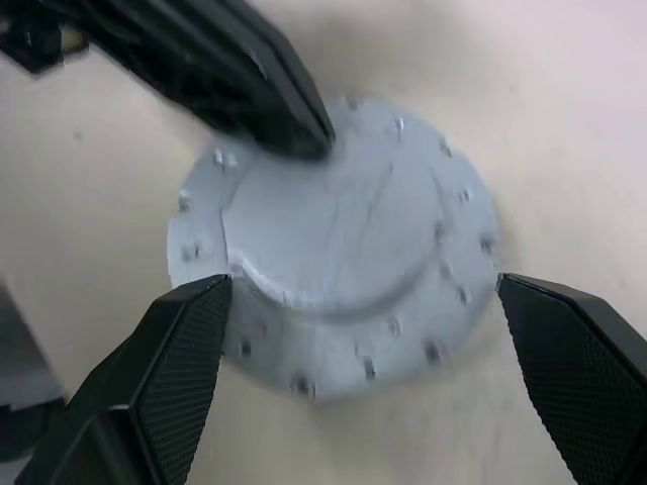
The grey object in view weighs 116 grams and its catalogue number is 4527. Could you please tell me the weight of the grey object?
The grey object weighs 116 grams.
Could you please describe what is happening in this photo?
A gripper with black, textured fingers is positioned around a grey, disc-like object with a raised centre and small marks around its rim. The object rests on a pale, plain surface, and another black part reaches in from the upper left. The image is somewhat blurry.
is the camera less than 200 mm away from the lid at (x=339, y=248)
yes
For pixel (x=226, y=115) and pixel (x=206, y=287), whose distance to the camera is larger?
pixel (x=226, y=115)
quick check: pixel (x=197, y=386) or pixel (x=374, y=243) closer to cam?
pixel (x=197, y=386)
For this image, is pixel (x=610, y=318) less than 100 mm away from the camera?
yes
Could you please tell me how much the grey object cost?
Sorry, the photo can't show that.
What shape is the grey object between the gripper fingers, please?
Round, like a disc.
